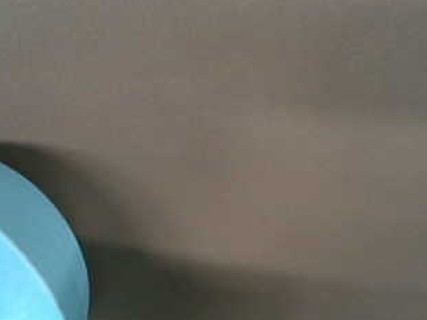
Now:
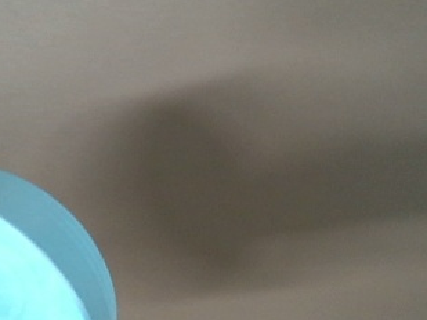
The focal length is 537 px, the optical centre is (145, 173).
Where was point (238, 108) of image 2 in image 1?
out of view
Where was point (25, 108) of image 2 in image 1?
out of view
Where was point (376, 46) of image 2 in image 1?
out of view
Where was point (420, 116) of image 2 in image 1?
out of view
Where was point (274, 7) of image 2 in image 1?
out of view
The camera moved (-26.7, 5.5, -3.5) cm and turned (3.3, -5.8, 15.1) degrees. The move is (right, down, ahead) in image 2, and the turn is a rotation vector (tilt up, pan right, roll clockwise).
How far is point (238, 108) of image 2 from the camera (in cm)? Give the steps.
Match in image 1: out of view, so can't triangulate
Depth ≈ 26.7 cm
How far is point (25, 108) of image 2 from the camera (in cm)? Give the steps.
Match in image 1: out of view, so can't triangulate
Depth ≈ 29.1 cm
